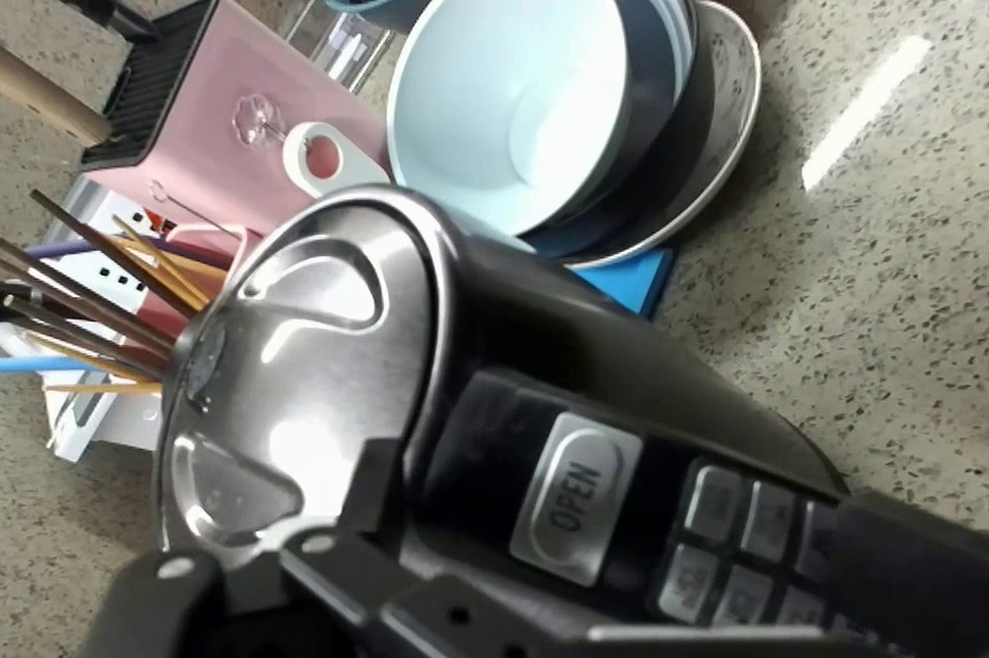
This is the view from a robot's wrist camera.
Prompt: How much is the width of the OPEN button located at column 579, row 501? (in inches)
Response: 0.7 in

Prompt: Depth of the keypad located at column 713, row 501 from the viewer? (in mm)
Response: 147 mm

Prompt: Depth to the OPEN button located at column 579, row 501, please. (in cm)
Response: 14.9 cm

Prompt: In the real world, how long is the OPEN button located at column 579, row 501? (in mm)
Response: 30 mm

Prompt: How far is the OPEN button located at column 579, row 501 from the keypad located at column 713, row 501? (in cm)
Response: 2.5 cm

